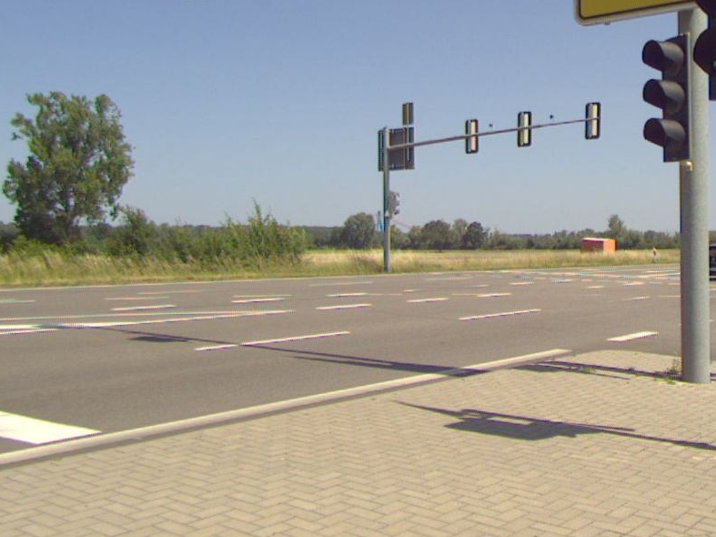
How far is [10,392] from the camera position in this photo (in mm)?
8255

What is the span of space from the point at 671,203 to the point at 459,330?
17.4 feet

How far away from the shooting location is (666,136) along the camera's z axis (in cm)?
817

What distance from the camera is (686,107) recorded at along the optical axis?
8.22 metres

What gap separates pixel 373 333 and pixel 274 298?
651cm

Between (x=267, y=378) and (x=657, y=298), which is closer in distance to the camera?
(x=267, y=378)

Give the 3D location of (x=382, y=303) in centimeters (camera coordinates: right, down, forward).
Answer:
(53, 67, 1796)

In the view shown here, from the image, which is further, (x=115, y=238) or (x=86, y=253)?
(x=115, y=238)

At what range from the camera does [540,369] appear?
839cm

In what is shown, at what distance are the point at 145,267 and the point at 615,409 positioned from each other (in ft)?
83.9

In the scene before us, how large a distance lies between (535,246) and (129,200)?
3015cm

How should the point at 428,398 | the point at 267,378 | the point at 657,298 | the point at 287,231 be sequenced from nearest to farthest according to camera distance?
the point at 428,398 → the point at 267,378 → the point at 657,298 → the point at 287,231

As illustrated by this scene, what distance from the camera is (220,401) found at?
779 centimetres

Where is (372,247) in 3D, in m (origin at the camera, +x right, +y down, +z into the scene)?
(0.77, -0.96, 41.71)

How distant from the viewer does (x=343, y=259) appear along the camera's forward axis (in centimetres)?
3815

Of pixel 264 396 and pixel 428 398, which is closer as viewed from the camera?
pixel 428 398

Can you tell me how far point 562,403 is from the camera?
6.81 meters

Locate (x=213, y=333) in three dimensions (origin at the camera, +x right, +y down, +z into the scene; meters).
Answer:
(-1.96, 0.86, 12.79)

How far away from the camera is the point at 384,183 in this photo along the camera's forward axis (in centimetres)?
3933

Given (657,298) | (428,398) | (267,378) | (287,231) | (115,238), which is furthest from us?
(287,231)

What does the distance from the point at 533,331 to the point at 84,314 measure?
742cm

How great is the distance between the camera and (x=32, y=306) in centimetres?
1693

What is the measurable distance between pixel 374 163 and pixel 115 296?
22.0 meters
